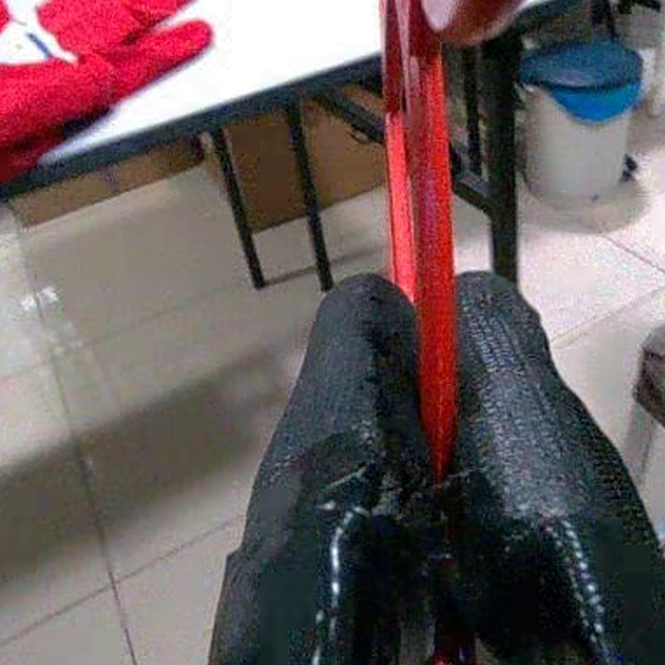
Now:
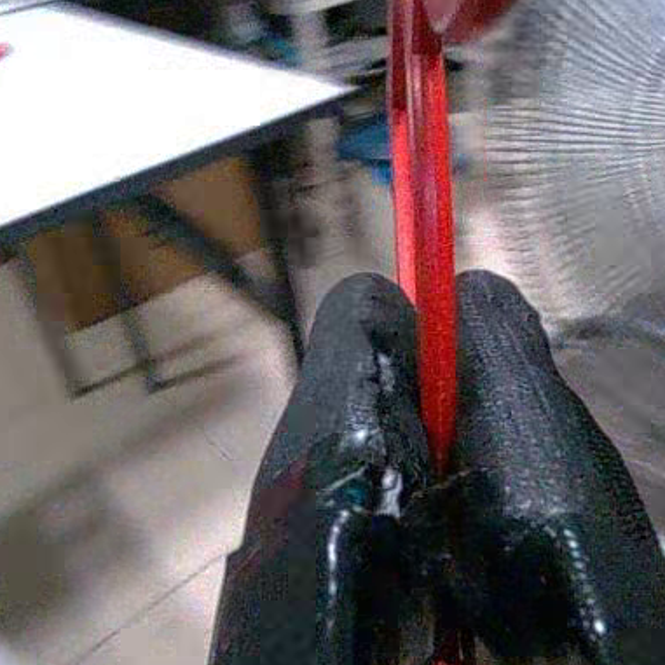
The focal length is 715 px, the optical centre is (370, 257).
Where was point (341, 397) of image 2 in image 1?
on the gripper
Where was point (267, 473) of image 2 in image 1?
on the gripper
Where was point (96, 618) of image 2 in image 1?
hidden
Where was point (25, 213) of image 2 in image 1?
[315, 75]
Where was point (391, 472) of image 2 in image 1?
on the gripper
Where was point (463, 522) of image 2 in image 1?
on the gripper
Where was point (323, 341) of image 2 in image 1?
on the gripper
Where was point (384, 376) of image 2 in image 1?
on the gripper
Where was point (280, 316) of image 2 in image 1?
[487, 211]
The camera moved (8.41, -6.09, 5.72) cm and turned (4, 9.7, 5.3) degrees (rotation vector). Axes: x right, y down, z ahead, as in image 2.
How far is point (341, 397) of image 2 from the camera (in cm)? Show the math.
In image 1: it moves with the camera, so can't triangulate
Depth by eye ~ 6.4 cm
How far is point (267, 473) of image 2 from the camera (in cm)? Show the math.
In image 1: it moves with the camera, so can't triangulate
Depth by eye ~ 6.4 cm
